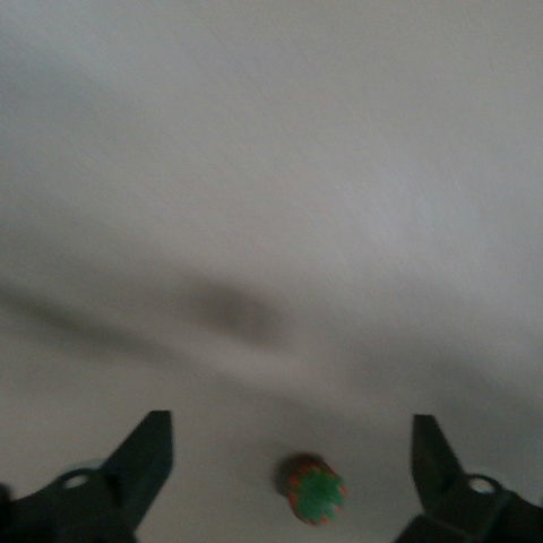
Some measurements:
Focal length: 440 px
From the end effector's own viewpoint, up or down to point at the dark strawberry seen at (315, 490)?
Down, in the camera frame.
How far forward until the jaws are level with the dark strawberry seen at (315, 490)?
Around 6 cm to go.
